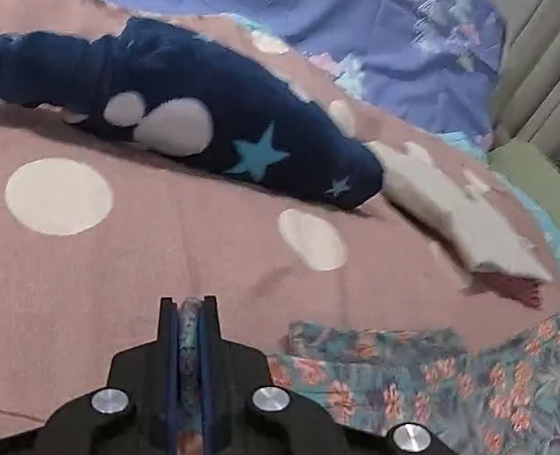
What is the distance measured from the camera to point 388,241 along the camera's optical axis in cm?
42.8

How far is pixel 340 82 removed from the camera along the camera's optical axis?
1002mm

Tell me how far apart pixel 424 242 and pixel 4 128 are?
41.1 centimetres

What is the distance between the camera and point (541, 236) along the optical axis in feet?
3.063

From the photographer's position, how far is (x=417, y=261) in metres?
0.428

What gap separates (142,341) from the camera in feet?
0.693

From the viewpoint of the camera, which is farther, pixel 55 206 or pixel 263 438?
pixel 55 206

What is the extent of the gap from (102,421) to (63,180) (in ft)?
0.747

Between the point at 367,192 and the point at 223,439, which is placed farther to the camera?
the point at 367,192

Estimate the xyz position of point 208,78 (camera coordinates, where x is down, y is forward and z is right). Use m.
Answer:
(-0.116, 0.336, -0.053)

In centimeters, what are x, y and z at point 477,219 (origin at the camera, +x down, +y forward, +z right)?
(-0.7, 52.8, 24.8)

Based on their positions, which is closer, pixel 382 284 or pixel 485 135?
pixel 382 284

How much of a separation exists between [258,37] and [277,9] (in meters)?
0.300

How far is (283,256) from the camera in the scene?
324mm

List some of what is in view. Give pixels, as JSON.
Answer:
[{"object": "teal floral garment", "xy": [456, 397]}]

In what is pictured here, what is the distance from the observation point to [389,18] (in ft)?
3.469

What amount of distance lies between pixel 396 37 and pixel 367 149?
779mm

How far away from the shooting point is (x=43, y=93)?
275mm
